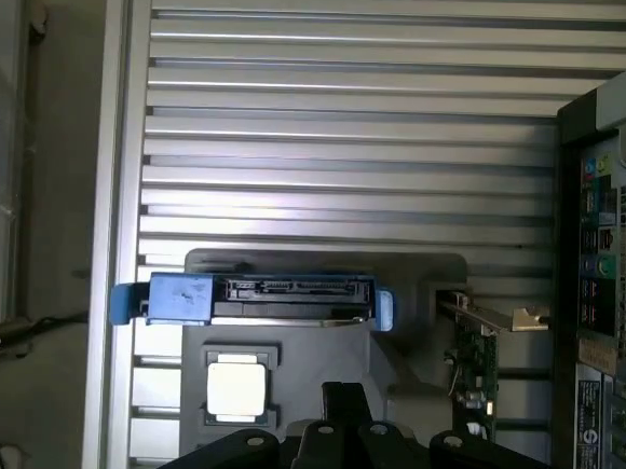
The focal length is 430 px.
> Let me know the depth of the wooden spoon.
I don't see the wooden spoon anywhere in the frame.
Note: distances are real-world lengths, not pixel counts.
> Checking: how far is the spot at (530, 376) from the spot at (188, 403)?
10.4 in
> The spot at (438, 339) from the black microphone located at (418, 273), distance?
I can't tell, because I don't see any black microphone.
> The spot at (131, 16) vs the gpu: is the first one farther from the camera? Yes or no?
yes
